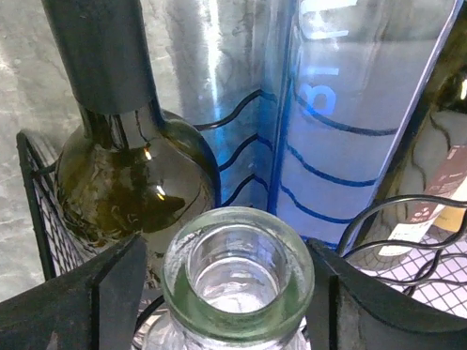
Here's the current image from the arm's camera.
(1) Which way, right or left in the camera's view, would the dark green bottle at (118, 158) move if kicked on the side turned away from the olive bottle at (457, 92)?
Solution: right
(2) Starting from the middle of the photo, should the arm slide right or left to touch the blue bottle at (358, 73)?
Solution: right
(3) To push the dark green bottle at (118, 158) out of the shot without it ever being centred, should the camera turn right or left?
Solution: right
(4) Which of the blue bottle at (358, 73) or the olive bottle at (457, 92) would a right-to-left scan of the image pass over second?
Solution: the blue bottle
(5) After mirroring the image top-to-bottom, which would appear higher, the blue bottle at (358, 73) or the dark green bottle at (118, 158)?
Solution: the dark green bottle
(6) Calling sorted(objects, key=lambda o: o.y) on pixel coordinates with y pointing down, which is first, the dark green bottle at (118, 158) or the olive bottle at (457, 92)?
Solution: the olive bottle
